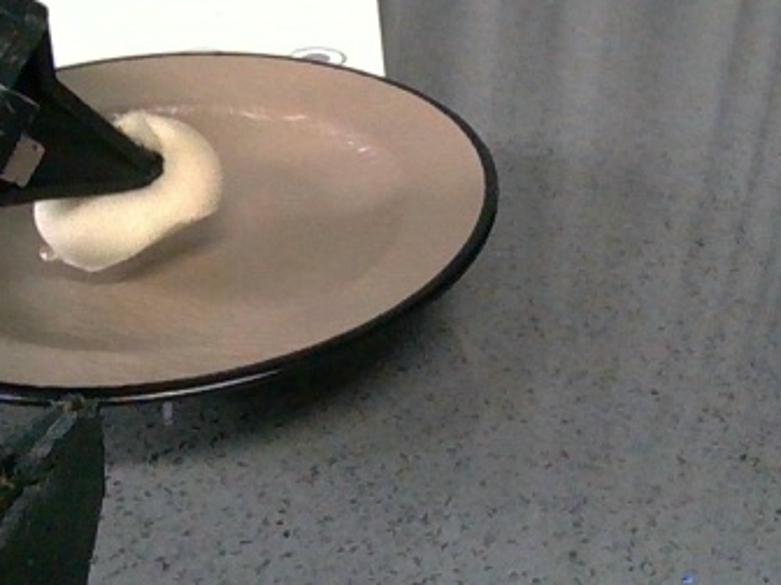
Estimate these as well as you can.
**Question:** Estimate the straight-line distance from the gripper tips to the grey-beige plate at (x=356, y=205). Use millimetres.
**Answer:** Distance from the claw tips to the grey-beige plate at (x=356, y=205) is estimated at 240 millimetres.

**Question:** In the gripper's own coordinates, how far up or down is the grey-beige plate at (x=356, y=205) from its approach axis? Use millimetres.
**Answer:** In the gripper's frame, the vertical correction needed to align with the grey-beige plate at (x=356, y=205) is 96 millimetres down.

